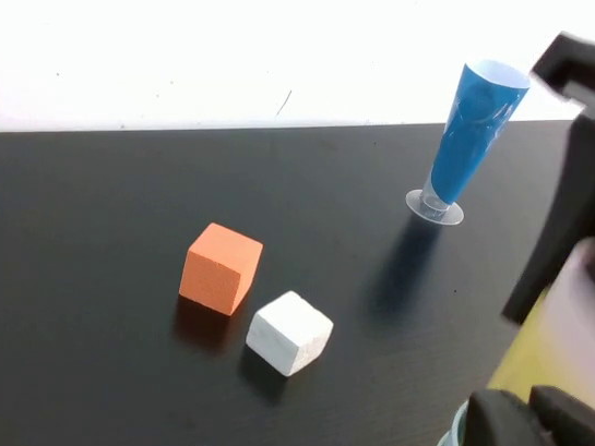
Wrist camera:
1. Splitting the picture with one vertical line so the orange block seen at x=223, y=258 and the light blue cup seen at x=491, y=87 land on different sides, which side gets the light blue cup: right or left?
Right.
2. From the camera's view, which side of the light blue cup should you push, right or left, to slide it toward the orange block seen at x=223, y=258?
Right.
